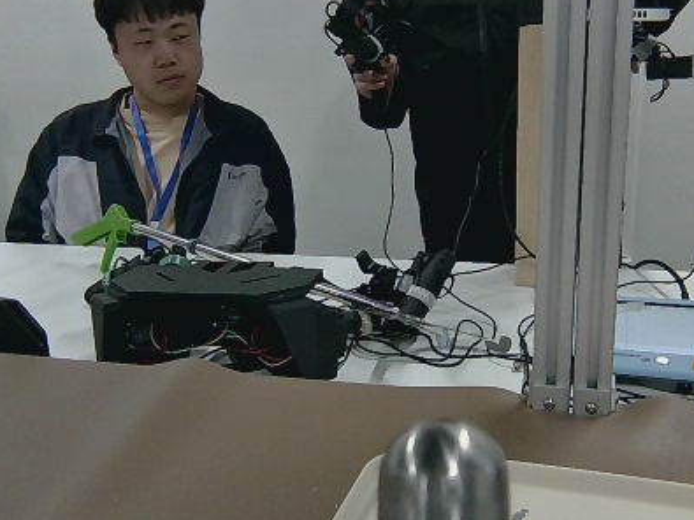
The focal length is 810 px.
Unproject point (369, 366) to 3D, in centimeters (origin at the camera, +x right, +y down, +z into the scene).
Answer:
(2.9, 13.3, 101.9)

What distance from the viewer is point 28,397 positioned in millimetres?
742

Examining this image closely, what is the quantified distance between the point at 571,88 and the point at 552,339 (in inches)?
7.74

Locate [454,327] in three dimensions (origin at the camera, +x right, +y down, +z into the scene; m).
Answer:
(0.149, 0.094, 1.123)

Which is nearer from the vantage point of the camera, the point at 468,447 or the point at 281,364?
the point at 468,447

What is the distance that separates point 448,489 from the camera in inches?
4.64

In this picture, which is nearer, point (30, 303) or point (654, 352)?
point (654, 352)

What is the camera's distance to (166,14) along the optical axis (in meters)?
1.534

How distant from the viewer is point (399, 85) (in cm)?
154.2

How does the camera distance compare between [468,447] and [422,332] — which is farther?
[422,332]

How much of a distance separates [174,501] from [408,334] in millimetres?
570

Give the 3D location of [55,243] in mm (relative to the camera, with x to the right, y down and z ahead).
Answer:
(-593, -34, 1679)

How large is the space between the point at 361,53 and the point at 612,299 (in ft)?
2.773

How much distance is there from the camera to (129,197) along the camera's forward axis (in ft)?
5.398

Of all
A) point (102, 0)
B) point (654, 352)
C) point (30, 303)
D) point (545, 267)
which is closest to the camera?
point (545, 267)

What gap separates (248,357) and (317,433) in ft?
1.226

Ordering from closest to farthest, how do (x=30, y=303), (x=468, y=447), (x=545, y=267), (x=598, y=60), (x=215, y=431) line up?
(x=468, y=447)
(x=598, y=60)
(x=545, y=267)
(x=215, y=431)
(x=30, y=303)

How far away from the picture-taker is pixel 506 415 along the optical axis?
655mm

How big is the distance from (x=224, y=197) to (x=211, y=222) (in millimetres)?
58

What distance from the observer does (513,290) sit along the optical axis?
49.28 inches

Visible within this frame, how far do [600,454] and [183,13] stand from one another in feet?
4.074

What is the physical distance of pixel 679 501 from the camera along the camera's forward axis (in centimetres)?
53.0

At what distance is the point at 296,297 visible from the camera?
934 mm
